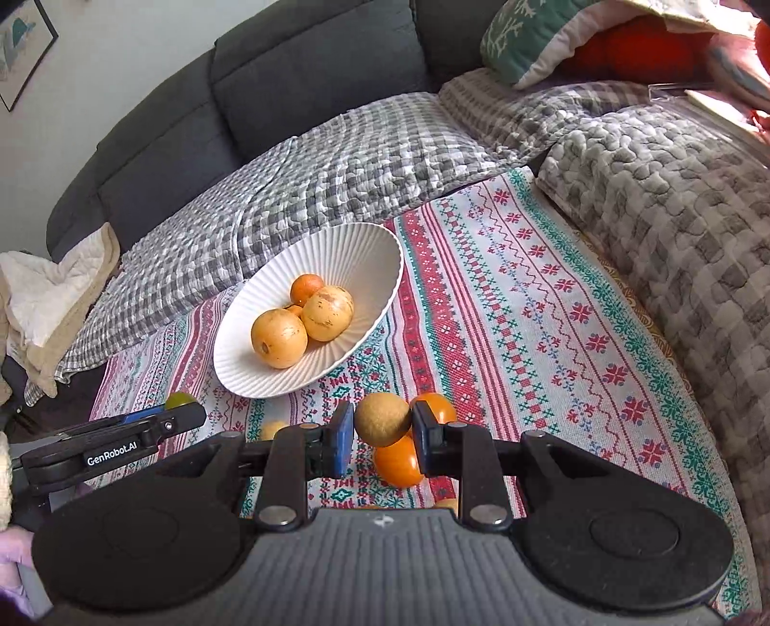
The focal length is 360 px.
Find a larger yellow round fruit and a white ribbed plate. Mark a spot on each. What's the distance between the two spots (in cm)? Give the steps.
Larger yellow round fruit: at (279, 337), depth ~ 28.3 cm
White ribbed plate: at (356, 257), depth ~ 35.7 cm
Gap in the image plane ~ 9.8 cm
Depth gap = 35.7 - 28.3 = 7.4 cm
Distance = sqrt(gap in the image plane**2 + depth gap**2) = sqrt(9.8**2 + 7.4**2) = 12.3 cm
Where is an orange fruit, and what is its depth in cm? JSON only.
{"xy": [397, 466], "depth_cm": 19.8}
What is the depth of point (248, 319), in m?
0.371
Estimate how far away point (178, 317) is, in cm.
51.3
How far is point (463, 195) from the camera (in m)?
0.345
